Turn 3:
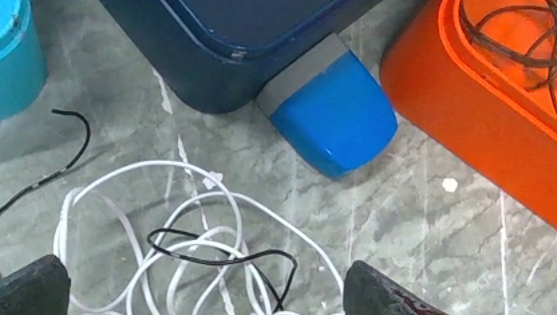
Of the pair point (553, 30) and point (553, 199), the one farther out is point (553, 30).
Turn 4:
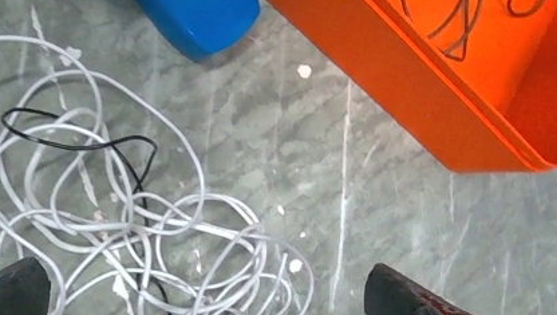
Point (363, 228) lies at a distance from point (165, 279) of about 11 cm.
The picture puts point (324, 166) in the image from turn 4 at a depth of 29 cm.
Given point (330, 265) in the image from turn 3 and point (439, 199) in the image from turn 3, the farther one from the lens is point (439, 199) in the image from turn 3.
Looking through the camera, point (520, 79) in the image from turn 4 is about 36 cm away.
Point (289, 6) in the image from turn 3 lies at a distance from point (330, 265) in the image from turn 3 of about 12 cm.
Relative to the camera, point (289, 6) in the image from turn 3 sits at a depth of 27 cm.
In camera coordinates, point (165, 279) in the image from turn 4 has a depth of 25 cm.
